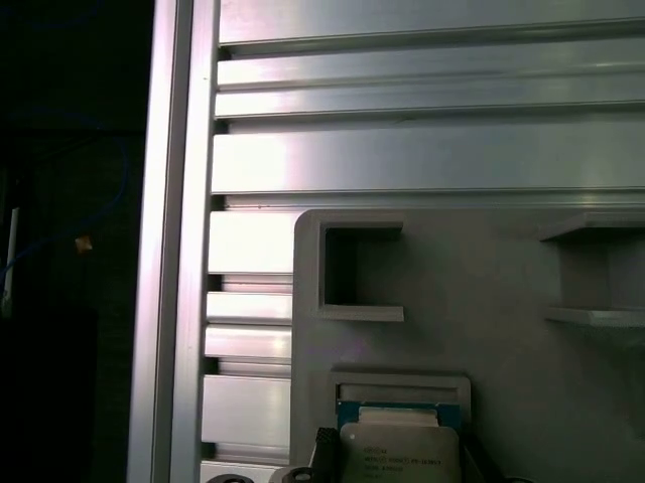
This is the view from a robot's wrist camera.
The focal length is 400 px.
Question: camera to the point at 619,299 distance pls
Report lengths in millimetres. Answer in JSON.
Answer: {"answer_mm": 167}

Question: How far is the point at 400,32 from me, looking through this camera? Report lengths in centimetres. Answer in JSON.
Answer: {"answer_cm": 19.0}

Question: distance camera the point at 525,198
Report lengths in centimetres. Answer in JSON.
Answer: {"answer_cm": 18.1}

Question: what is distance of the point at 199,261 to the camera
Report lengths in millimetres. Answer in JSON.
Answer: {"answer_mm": 188}

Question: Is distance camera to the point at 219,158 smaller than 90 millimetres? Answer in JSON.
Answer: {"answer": false}

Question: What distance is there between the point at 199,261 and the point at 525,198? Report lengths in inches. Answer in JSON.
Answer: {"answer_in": 6.1}

